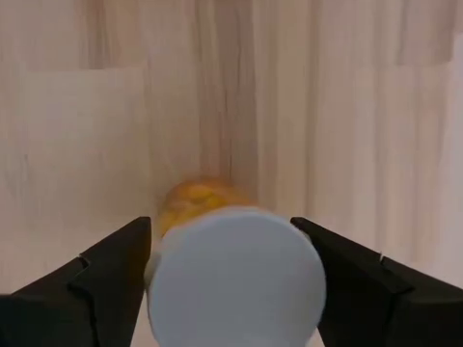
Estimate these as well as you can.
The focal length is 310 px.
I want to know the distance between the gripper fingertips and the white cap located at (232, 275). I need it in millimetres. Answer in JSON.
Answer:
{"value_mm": 33}
